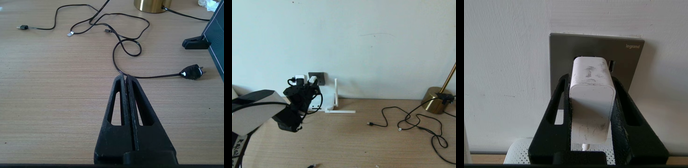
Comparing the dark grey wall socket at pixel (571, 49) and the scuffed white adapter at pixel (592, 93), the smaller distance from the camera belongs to the scuffed white adapter.
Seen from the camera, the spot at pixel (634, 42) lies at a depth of 14.2 cm.
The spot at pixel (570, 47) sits 14.3 cm from the camera.
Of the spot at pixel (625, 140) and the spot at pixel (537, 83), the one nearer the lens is the spot at pixel (625, 140).
